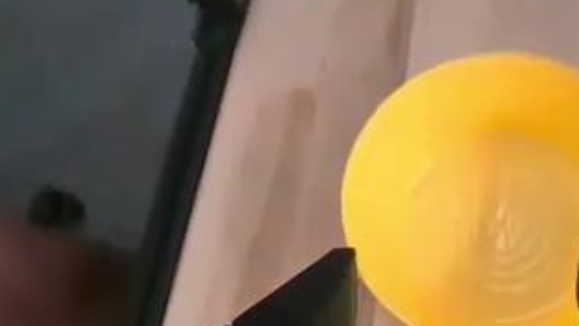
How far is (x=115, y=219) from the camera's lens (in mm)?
1313

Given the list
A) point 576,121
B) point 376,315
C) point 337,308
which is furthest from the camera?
point 376,315

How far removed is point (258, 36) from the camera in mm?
339

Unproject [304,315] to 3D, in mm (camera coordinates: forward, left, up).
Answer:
(78, -2, -20)

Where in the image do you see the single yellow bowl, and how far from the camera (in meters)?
(504, 206), 0.252 meters

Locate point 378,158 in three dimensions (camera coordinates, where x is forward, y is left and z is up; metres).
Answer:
(0.247, -0.037, 0.002)

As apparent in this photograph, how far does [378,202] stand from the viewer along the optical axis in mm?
249

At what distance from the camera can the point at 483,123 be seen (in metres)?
0.259

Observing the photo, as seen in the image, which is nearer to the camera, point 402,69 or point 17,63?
point 402,69

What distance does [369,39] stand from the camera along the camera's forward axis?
0.316 metres

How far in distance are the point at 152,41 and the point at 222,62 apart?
47.79 inches

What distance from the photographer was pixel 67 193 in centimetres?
135.7

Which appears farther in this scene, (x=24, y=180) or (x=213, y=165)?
(x=24, y=180)

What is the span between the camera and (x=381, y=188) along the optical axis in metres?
0.250

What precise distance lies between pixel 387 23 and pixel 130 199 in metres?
1.083

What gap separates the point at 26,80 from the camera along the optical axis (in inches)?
61.49

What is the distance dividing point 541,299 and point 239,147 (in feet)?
0.533

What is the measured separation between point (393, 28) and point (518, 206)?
120mm
